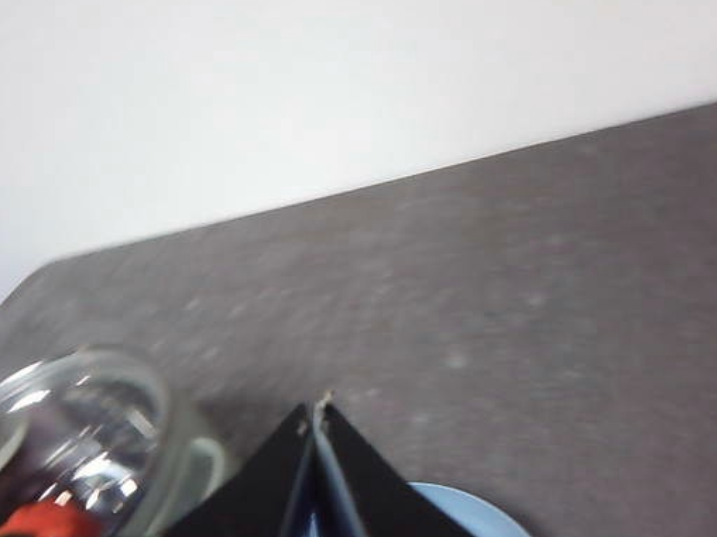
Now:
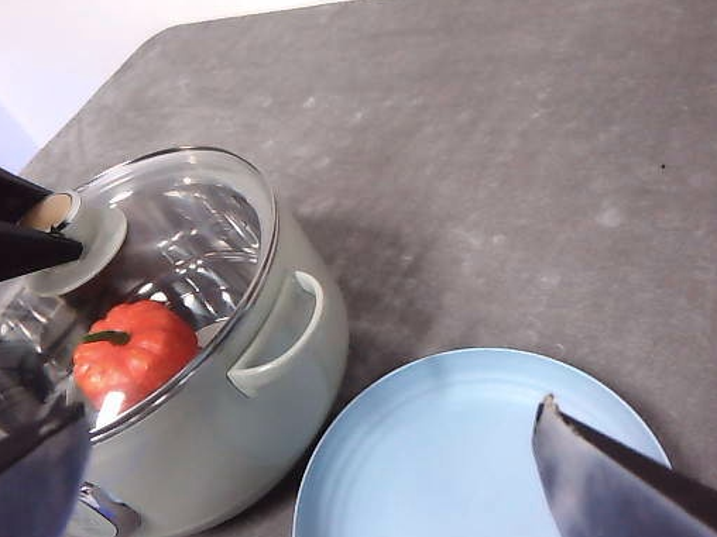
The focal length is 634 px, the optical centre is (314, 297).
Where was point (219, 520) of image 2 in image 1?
out of view
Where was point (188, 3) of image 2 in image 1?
[70, 237]
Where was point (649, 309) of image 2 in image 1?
[503, 428]
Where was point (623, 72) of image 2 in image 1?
[443, 250]
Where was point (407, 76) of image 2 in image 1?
[274, 273]
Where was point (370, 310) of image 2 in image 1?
hidden
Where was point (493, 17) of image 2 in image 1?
[337, 221]
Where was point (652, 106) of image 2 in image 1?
[470, 271]
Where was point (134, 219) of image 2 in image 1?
[34, 422]
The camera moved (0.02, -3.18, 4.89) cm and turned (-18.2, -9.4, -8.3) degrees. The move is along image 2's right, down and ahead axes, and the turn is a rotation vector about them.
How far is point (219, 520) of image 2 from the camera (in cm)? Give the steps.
In image 1: out of view, so can't triangulate
Depth by eye ≈ 37.9 cm
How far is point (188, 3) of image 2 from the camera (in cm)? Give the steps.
In image 1: (70, 237)
Lens distortion: small
With the camera's turn undone = (70, 237) rotated by (18.2, 9.4, 8.3) degrees = (194, -1)
Disparity in x = 194 - 188 = 6 px, too small to triangulate
Depth by eye ≈ 93.2 cm
